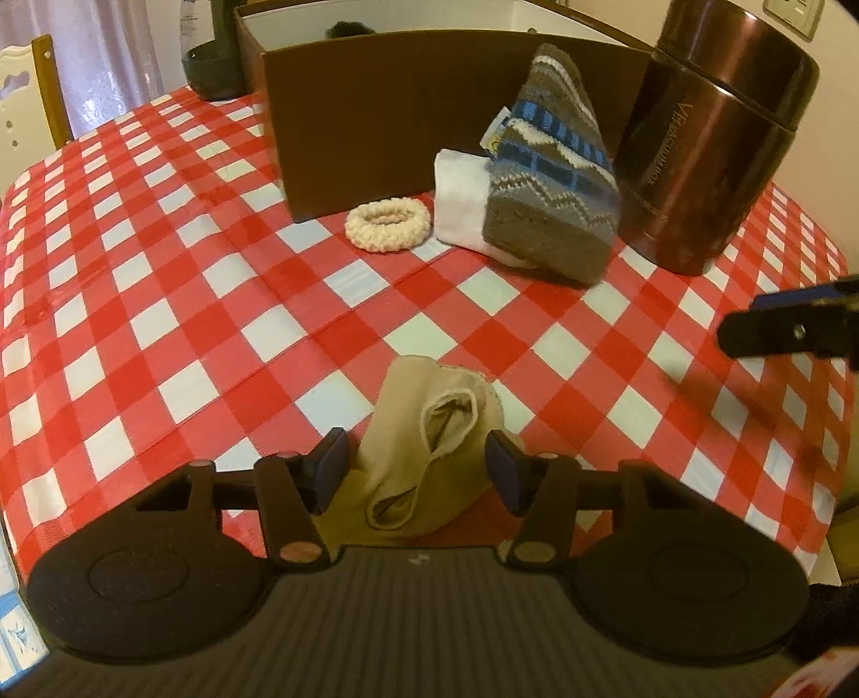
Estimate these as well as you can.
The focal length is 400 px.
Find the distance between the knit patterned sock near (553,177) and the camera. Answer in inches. 8.0in.
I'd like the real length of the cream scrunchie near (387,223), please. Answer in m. 0.054m.
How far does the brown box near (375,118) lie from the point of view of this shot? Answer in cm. 20.7cm.
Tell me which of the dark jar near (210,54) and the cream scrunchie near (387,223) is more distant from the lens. The dark jar.
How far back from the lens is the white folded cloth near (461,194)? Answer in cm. 22.5cm.
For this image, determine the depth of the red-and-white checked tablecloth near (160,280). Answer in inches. 8.4in.
